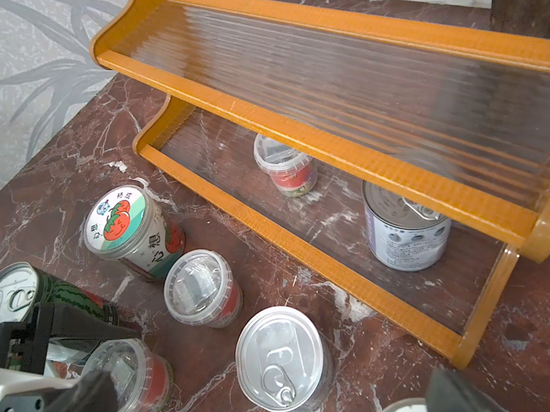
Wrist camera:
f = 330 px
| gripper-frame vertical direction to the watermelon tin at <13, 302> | down |
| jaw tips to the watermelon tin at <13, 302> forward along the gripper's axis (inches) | 6.9 |
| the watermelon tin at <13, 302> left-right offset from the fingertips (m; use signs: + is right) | -0.247 |
